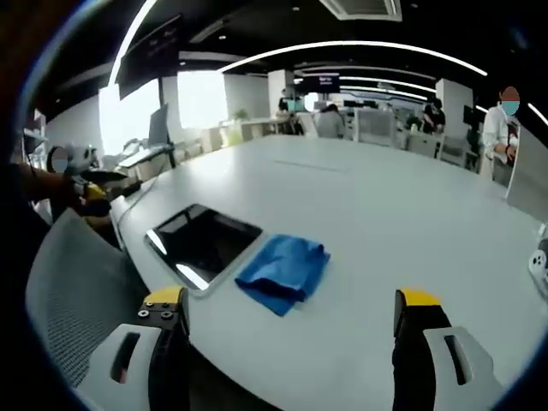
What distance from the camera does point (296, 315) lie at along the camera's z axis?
179 mm

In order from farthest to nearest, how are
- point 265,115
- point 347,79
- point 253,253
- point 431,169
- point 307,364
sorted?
point 265,115 → point 347,79 → point 431,169 → point 253,253 → point 307,364

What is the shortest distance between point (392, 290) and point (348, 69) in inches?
233.88

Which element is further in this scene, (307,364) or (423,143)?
(423,143)

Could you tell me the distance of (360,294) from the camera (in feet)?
0.633

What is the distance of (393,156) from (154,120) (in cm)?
136.4

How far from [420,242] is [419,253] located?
0.031 meters

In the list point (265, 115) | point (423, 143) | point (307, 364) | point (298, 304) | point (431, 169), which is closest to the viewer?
point (307, 364)

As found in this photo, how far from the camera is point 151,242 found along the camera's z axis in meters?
0.287

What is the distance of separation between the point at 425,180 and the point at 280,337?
0.660 m

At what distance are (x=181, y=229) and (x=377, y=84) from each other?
578.1cm

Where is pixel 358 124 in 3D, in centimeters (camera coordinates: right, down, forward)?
(83.6, -95.7, 174.5)

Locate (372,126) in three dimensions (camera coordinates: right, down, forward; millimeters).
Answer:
(973, -914, 1653)

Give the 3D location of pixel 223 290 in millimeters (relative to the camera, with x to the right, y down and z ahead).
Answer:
(-78, 105, 211)

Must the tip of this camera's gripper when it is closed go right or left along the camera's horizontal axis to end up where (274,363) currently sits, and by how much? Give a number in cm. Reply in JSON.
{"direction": "left", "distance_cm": 2.0}

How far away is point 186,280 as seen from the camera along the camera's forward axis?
217 mm

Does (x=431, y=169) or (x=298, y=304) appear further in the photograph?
(x=431, y=169)

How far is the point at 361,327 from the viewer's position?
15.5 cm

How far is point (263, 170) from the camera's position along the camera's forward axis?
59.3cm

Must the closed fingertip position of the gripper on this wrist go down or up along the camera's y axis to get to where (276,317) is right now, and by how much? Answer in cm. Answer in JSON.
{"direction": "down", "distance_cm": 6.5}

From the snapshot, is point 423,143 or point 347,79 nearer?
point 423,143

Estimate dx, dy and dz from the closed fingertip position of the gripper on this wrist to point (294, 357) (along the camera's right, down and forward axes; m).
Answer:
(0.000, 0.091, 0.008)

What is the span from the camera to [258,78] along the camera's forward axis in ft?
16.417

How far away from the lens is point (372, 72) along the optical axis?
11.634ft

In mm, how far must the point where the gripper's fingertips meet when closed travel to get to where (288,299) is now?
84

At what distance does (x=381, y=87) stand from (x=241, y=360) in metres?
5.732

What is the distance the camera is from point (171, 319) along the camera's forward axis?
62mm
